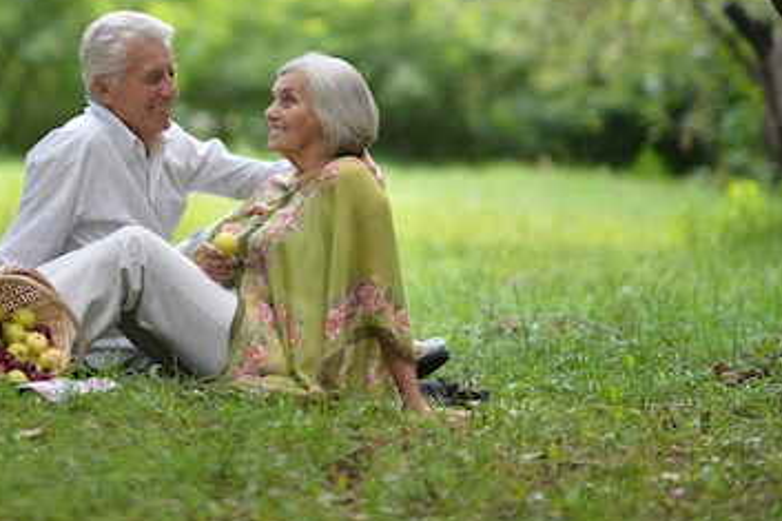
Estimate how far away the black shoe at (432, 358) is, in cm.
614.8
